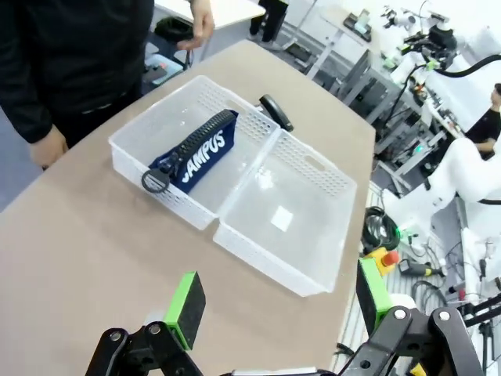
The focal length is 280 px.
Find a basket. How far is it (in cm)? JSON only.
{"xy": [286, 219], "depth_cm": 56.1}
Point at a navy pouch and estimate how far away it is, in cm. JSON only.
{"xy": [182, 168], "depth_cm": 43.5}
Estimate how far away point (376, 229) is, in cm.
85.8
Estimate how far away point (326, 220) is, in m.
0.609
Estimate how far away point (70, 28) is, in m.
0.370
